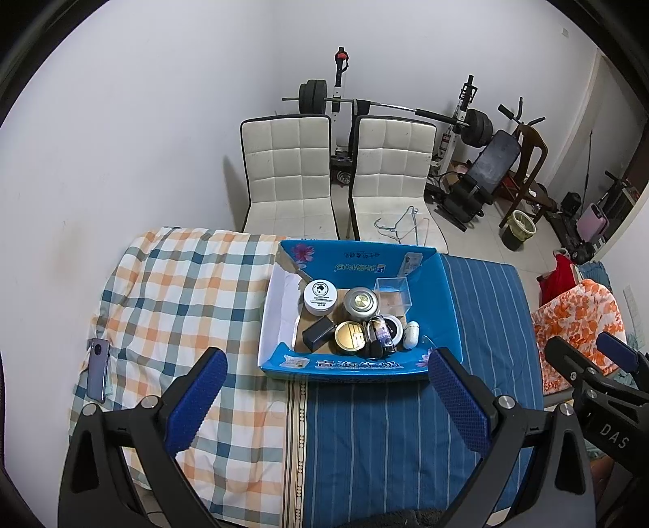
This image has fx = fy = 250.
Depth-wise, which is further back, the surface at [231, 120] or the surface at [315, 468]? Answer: the surface at [231, 120]
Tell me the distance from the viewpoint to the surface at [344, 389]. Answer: 0.445 m
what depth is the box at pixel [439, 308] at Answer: 0.451 m
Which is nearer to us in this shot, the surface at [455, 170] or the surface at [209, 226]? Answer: the surface at [209, 226]
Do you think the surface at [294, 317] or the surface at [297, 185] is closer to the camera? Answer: the surface at [294, 317]
